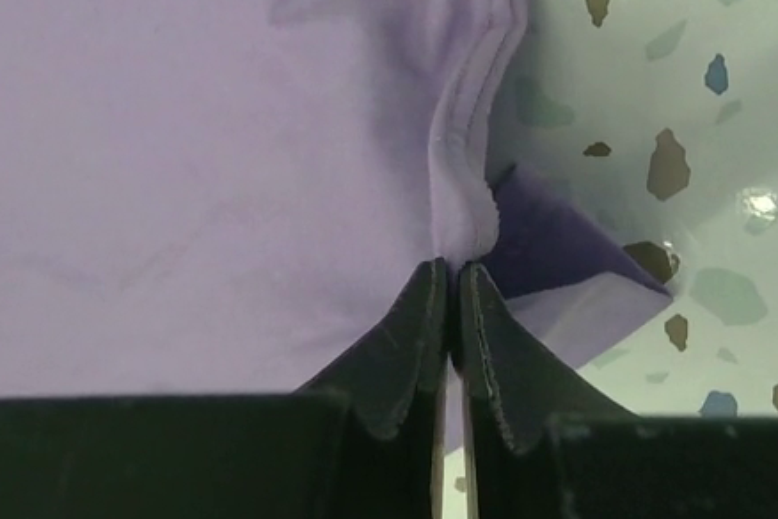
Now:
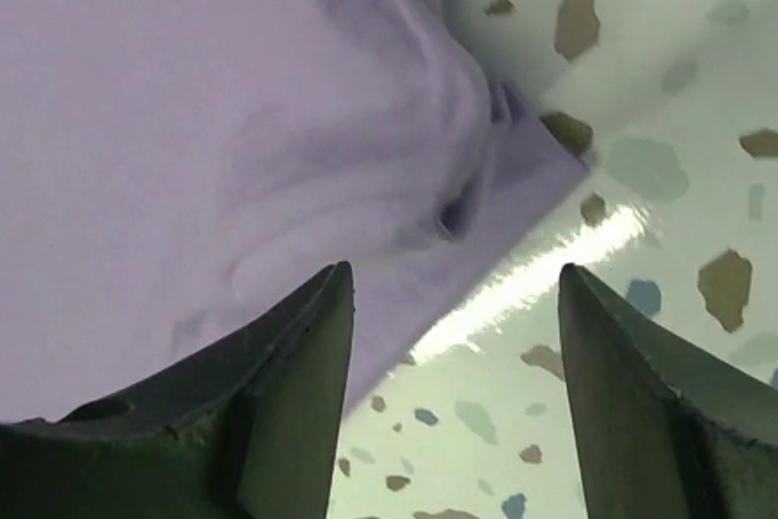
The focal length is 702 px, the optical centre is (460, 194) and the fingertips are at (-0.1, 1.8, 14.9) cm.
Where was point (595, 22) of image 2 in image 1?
[686, 169]
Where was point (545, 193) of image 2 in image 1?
[632, 311]
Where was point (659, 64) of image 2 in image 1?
[743, 209]
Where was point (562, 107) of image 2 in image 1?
[651, 238]
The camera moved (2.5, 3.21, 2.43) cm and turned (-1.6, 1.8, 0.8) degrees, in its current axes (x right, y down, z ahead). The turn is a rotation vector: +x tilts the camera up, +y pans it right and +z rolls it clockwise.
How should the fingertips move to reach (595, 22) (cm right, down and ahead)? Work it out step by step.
In image 1: (686, 169)
Lens distortion: small
Corrected for the turn = (686, 169) rotated by (1.6, -1.8, -0.8) degrees = (662, 147)
Disparity in y = 147 - 22 = 125 px
Pixels from centre = 147 - 194 = -47 px
Depth = (focal length * move down - pixels from centre * move ahead) / disparity = (702 * 3.21 - (-47) * 2.43) / 125 = (2253.42 - (-114.21)) / 125 = 2367.63 / 125 = 18.9 cm
Right of the camera = (x - centre x) * depth / focal length = (595 - 460) * 18.9 / 702 = 3.6 cm
Down from the camera = (y - centre y) * depth / focal length = (22 - 194) * 18.9 / 702 = -4.6 cm
From the fingertips = (right, down, depth) - fingertips = (3.6, -4.6, 18.9) - (-0.1, 1.8, 14.9) = (3.7, -6.4, 4.0) cm
Between the fingers? no
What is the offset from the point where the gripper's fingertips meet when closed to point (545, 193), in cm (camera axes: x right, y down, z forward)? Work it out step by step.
In image 1: (632, 311)
Lens distortion: small
Corrected for the turn = (632, 311) rotated by (1.6, -1.8, -0.8) degrees = (610, 288)
Disparity in y = 288 - 193 = 95 px
Pixels from centre = 288 - 194 = 94 px
Depth = (focal length * move down - pixels from centre * move ahead) / disparity = (702 * 3.21 - 94 * 2.43) / 95 = (2253.42 - 228.42) / 95 = 2025 / 95 = 21.3 cm
Right of the camera = (x - centre x) * depth / focal length = (545 - 460) * 21.3 / 702 = 2.6 cm
Down from the camera = (y - centre y) * depth / focal length = (193 - 194) * 21.3 / 702 = 0.0 cm
From the fingertips = (right, down, depth) - fingertips = (2.6, 0.0, 21.3) - (-0.1, 1.8, 14.9) = (2.7, -1.8, 6.4) cm
Between the fingers? no
